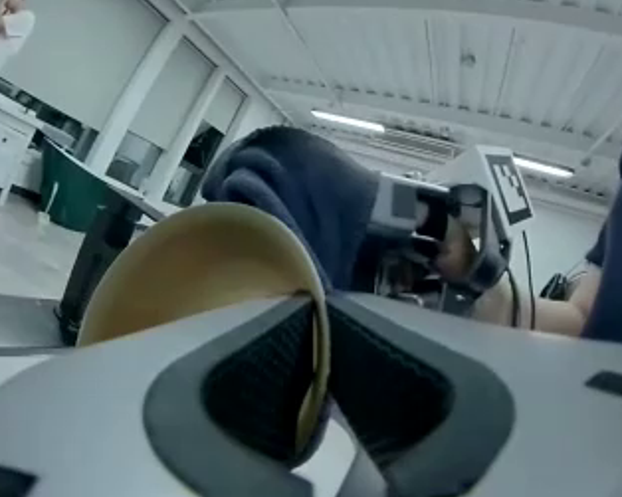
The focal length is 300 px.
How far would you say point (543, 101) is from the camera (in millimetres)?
2286

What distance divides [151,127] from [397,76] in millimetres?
3164

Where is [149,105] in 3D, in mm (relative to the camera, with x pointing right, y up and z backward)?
(-2084, 1689, -3205)

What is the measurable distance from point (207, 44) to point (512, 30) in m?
3.658

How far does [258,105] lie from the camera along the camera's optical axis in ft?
14.821

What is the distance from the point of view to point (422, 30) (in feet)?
6.631

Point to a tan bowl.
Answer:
[187,272]

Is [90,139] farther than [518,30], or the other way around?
[90,139]

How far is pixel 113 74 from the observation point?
263.3cm

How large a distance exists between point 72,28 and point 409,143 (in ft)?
15.071

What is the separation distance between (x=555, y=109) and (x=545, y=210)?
199.8cm

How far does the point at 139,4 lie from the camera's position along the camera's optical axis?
2.370 metres

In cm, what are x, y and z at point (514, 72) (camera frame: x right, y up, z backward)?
(188.0, 145.7, -207.0)

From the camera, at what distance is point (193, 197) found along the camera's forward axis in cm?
462.7

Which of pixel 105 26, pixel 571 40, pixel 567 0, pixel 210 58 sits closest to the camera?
pixel 567 0

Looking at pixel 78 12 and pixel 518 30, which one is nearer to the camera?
pixel 518 30

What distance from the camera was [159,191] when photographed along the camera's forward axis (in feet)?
12.422

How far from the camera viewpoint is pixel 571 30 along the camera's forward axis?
124.0 centimetres
